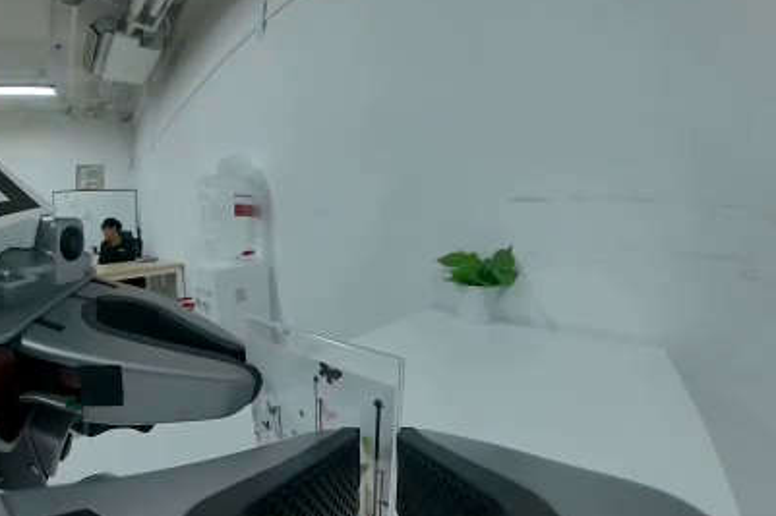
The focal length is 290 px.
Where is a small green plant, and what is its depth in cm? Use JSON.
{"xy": [471, 269], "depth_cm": 65.5}
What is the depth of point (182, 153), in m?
1.938
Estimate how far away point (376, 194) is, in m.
0.895
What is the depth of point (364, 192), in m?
0.923
